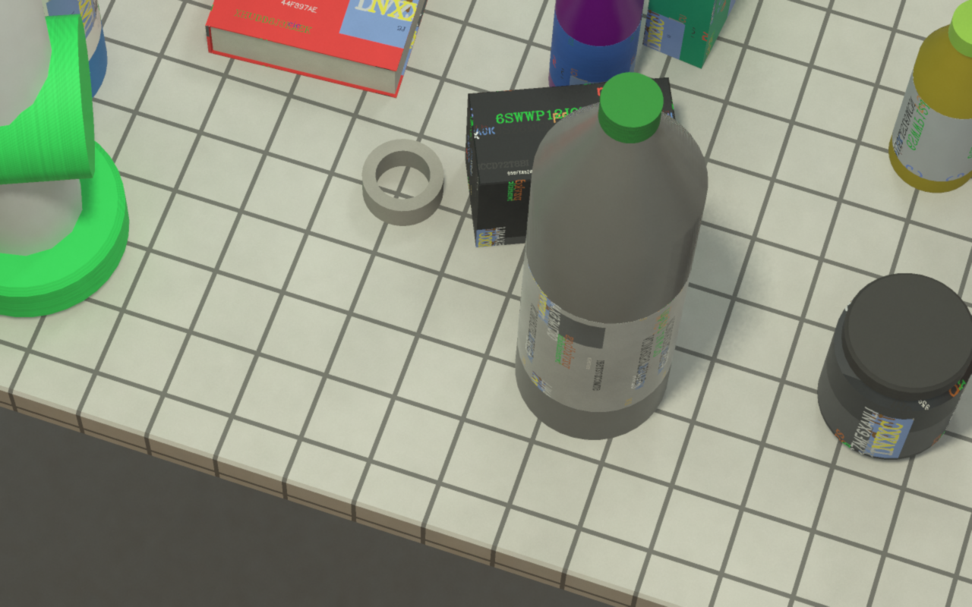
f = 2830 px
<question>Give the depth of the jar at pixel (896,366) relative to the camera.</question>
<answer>1.52 metres</answer>
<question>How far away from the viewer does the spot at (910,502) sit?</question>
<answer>1.59 metres</answer>
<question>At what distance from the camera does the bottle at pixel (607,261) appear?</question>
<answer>1.40 metres</answer>
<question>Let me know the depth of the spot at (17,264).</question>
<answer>1.60 metres</answer>
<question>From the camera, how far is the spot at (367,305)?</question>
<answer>1.63 metres</answer>
